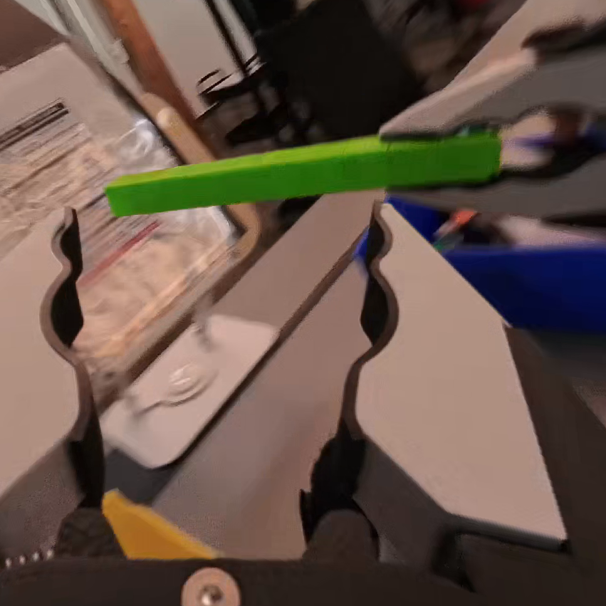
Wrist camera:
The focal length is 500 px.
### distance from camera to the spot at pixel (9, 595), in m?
About 0.050 m.

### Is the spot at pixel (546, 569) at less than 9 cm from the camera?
Yes.

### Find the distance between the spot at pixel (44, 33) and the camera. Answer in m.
About 0.516 m.

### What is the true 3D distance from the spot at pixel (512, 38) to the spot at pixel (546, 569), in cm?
About 150.5 cm.

